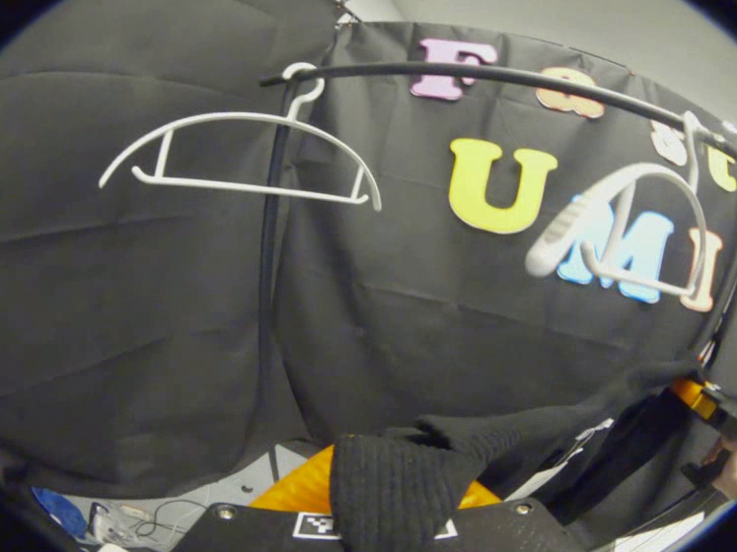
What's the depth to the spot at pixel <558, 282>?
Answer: ~81.6 cm.
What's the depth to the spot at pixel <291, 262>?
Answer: ~110.6 cm.
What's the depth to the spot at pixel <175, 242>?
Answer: ~73.2 cm.
